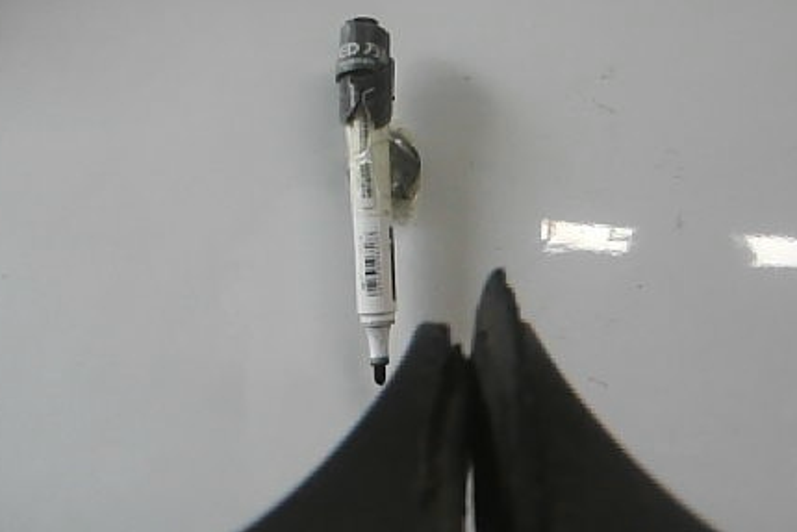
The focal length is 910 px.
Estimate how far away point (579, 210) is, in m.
0.359
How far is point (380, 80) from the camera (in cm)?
33.9
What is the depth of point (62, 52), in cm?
37.0
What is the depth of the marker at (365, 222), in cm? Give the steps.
Real size ~ 12.2 cm
Edge pixels: (364, 17), (367, 343)
Apparent size = sqrt((367 - 364)**2 + (343 - 17)**2) = 326 px
Distance = focal length * real size / apparent size = 910 * 12.2 / 326 = 34.1 cm
